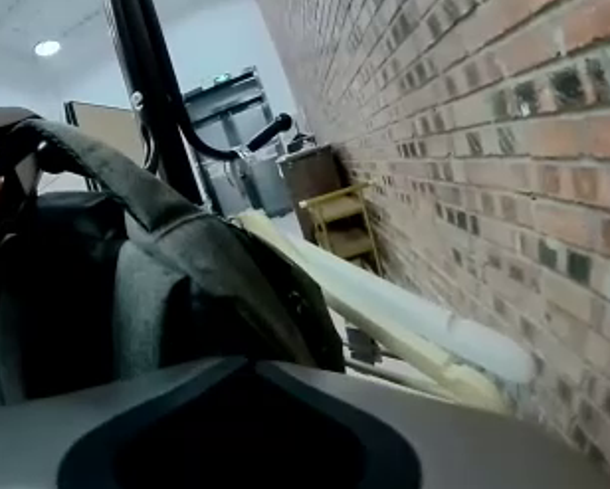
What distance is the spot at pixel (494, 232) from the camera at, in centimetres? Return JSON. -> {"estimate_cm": 54.8}
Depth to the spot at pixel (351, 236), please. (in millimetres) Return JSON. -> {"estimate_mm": 1711}
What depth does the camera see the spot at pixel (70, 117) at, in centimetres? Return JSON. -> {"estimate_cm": 122.5}
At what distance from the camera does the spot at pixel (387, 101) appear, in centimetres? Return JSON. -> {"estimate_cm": 85.5}
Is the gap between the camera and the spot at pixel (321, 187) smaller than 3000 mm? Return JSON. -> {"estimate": true}
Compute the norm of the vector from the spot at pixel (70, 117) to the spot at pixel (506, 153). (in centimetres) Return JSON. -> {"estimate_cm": 185.5}
